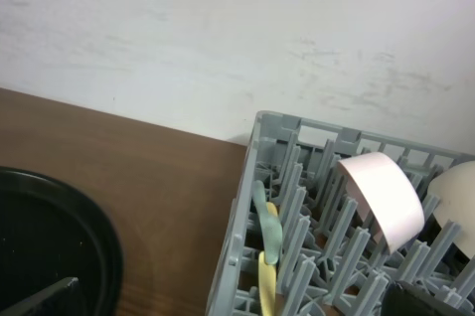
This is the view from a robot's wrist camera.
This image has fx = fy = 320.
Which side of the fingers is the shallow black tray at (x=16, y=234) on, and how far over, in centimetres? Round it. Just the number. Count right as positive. -23
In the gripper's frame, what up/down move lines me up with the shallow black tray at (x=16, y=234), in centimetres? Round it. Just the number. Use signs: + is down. 12
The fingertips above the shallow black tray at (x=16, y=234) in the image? no
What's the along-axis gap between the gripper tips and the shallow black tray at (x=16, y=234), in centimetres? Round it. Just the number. 20
